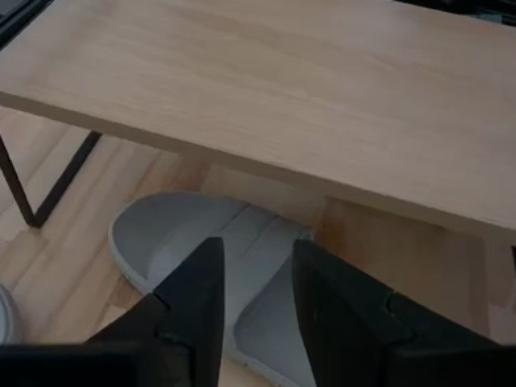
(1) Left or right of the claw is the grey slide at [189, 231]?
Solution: left
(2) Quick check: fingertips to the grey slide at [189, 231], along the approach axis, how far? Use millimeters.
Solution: 176 millimeters
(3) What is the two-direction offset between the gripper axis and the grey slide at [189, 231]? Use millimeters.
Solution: left: 32 millimeters; down: 77 millimeters
